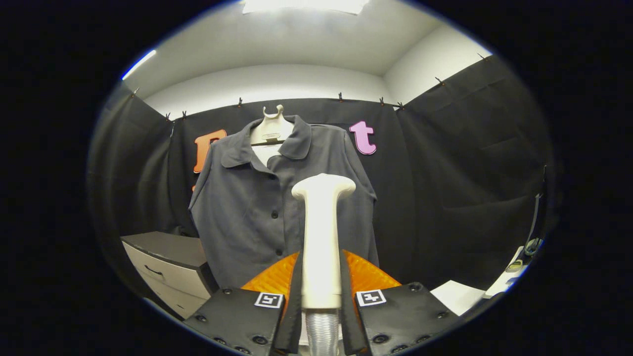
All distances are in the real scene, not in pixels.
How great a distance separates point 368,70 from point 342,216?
9.493 ft

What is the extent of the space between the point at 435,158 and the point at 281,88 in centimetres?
176.0

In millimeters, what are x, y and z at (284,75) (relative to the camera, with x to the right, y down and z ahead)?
(-462, -1563, 1566)

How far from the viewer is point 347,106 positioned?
4.157 feet

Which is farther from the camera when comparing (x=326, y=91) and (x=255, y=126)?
(x=326, y=91)

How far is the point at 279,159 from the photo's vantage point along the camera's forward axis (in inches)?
14.86

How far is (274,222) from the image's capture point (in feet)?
1.11

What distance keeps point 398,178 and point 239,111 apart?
4.647 ft

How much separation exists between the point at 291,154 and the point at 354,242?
11.06 inches

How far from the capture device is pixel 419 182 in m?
1.16

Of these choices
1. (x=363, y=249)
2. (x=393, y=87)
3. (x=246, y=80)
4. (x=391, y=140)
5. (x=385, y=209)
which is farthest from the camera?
(x=393, y=87)

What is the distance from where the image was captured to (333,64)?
6.137 feet

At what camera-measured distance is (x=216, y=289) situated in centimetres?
29.3

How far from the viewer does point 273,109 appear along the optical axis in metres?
1.13

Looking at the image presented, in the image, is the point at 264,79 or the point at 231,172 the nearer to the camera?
the point at 231,172

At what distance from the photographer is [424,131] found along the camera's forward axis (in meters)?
1.08

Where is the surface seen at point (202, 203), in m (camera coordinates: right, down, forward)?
(-0.286, 0.054, 0.314)

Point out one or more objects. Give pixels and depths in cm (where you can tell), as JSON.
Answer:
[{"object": "garment steamer", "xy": [321, 237], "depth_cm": 12.3}, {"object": "pale hanger", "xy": [271, 129]}]
